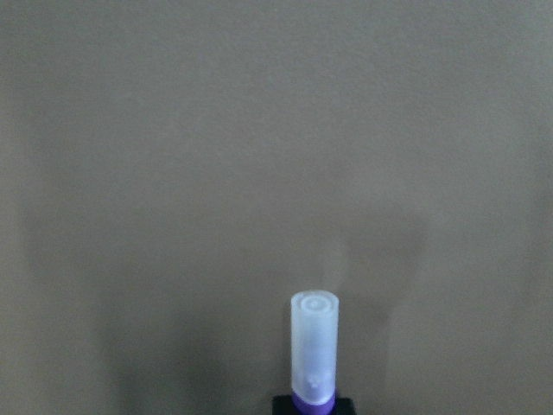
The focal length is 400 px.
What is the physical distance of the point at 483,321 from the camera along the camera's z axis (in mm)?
155

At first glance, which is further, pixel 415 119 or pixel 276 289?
pixel 276 289

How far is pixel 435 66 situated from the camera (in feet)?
0.404

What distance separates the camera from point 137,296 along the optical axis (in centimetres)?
15.0

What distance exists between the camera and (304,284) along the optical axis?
0.487ft

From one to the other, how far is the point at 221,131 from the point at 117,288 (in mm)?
72

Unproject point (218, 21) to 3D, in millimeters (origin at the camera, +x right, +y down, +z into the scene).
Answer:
(-18, -55, 119)

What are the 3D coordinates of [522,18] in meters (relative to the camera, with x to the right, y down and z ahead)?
(0.073, -0.056, 0.119)

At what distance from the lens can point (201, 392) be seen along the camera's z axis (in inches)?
6.53

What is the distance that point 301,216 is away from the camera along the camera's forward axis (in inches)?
5.50

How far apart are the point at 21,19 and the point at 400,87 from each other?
116mm

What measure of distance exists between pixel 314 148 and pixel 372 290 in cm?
5.9

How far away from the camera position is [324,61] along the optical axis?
0.123m

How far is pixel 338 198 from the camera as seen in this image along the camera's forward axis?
0.138 m

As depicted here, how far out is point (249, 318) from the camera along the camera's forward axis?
15.4 cm

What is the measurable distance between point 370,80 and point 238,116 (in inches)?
1.69

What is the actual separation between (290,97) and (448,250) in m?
0.079

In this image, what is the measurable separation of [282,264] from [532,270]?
9.2 centimetres

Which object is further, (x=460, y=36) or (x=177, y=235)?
(x=177, y=235)

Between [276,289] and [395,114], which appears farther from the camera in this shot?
[276,289]

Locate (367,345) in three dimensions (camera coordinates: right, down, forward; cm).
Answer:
(3.6, 5.5, 15.8)
